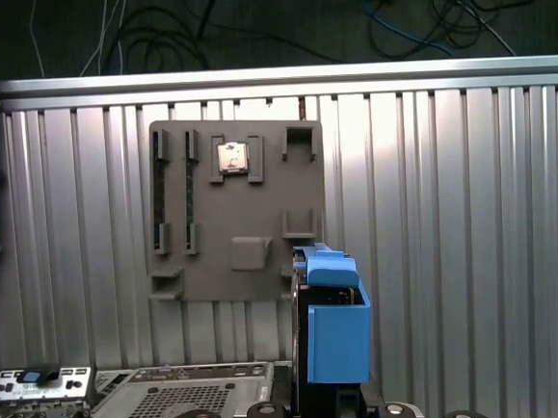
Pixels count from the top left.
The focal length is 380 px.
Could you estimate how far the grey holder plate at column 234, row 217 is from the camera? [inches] About 18.2 inches.
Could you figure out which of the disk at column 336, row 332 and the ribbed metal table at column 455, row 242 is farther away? The ribbed metal table.
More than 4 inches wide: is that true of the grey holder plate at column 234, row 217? Yes.
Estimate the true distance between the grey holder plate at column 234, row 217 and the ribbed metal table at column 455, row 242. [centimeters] About 27.5 centimeters.
